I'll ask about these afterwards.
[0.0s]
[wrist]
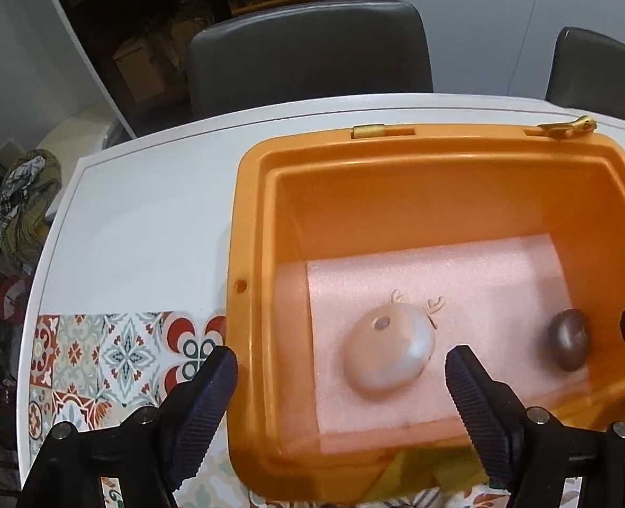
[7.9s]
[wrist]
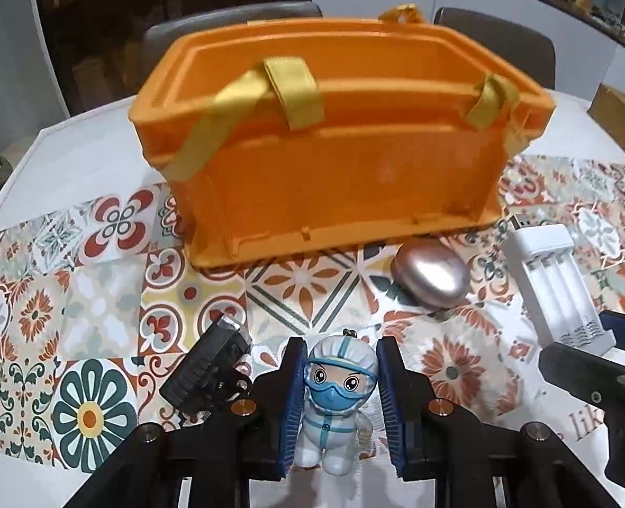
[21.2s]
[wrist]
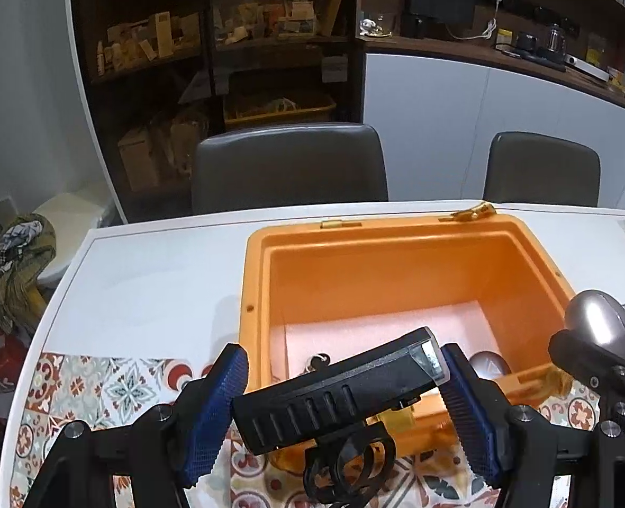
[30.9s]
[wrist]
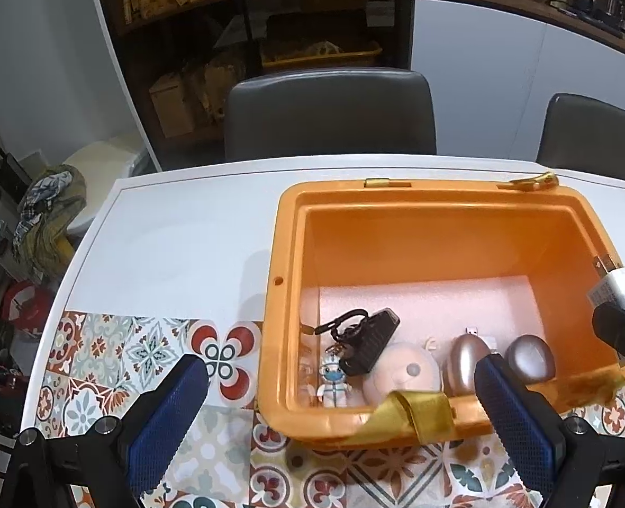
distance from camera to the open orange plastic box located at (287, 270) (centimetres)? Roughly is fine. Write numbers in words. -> twenty-two centimetres
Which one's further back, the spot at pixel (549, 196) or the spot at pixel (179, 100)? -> the spot at pixel (179, 100)
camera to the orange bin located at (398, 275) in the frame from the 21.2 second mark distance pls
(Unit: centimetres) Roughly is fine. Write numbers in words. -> thirty-four centimetres
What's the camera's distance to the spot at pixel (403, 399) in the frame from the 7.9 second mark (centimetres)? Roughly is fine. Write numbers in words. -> eight centimetres
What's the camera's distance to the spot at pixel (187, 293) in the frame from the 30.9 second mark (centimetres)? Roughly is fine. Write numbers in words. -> thirty-nine centimetres
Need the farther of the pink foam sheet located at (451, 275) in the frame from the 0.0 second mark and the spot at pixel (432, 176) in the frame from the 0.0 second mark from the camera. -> the pink foam sheet located at (451, 275) in the frame from the 0.0 second mark
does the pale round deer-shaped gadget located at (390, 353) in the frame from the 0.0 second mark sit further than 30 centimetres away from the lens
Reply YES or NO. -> NO
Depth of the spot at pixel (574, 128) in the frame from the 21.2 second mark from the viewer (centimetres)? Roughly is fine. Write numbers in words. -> eighty-eight centimetres
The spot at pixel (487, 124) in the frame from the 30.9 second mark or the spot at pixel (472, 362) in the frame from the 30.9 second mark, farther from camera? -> the spot at pixel (487, 124) in the frame from the 30.9 second mark
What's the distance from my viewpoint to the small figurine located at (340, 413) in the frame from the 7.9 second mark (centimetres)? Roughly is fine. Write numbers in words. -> eleven centimetres
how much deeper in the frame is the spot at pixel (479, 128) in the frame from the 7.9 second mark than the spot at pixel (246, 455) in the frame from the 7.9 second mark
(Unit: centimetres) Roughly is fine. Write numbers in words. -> twelve centimetres
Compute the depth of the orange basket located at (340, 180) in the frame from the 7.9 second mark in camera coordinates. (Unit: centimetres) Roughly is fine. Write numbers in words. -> twenty-two centimetres
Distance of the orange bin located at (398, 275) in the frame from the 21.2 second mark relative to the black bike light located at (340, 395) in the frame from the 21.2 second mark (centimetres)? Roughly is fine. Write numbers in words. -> twenty-seven centimetres
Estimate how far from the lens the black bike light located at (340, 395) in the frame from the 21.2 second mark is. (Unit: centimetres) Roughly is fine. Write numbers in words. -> nine centimetres
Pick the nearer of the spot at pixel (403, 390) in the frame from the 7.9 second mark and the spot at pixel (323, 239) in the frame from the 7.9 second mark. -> the spot at pixel (403, 390) in the frame from the 7.9 second mark
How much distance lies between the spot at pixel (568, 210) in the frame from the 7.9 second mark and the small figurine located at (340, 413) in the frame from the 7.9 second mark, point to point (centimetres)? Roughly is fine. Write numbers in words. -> thirty-eight centimetres
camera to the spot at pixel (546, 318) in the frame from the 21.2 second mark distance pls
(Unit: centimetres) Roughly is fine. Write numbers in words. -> twenty-five centimetres
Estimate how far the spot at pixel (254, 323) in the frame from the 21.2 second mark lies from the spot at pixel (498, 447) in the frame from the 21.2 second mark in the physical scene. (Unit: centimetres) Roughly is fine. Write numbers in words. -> nineteen centimetres
